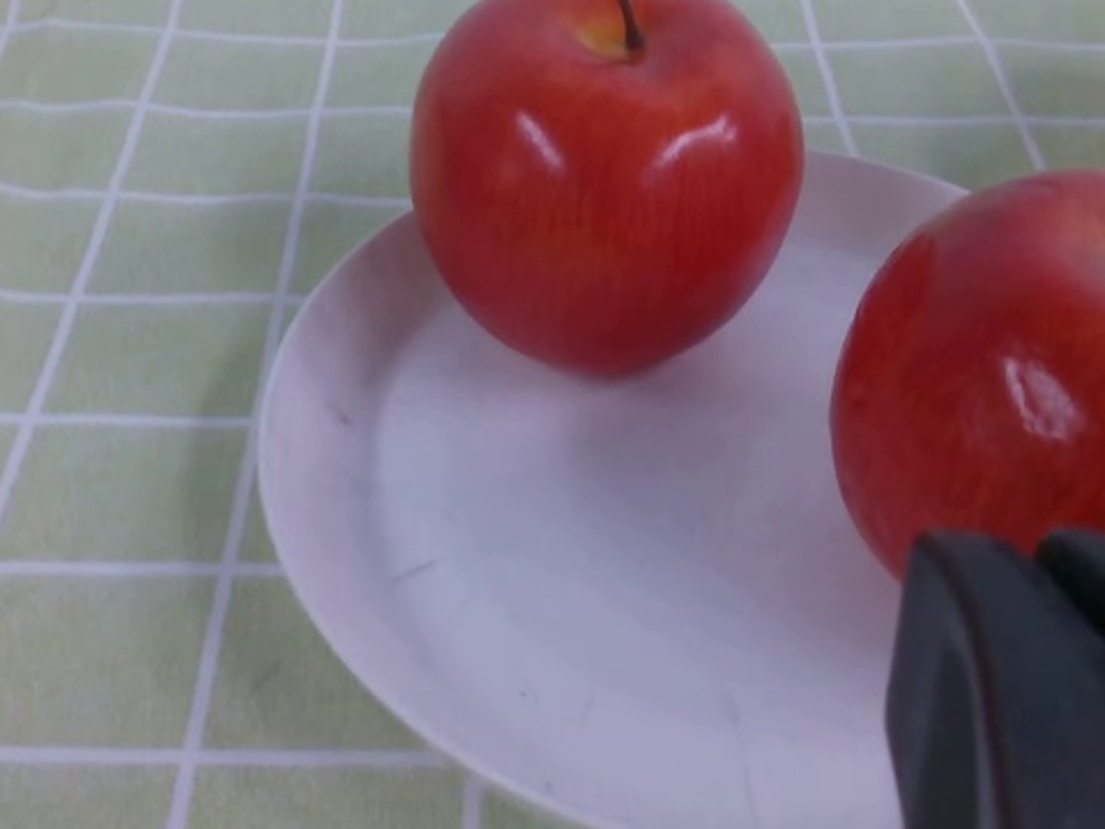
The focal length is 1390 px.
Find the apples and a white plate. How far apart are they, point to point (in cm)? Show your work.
Apples: pixel (606, 169), depth ≈ 25.4 cm
White plate: pixel (532, 625), depth ≈ 25.6 cm
Offset in the image plane ≈ 8.5 cm
Depth offset = 25.6 − 25.4 = 0.2 cm
Straight-line distance = √(offset in the image plane² + depth offset²) = √(8.5² + 0.2²) = 8.5 cm
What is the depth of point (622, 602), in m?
0.260
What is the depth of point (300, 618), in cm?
26.0
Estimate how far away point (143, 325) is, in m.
0.323
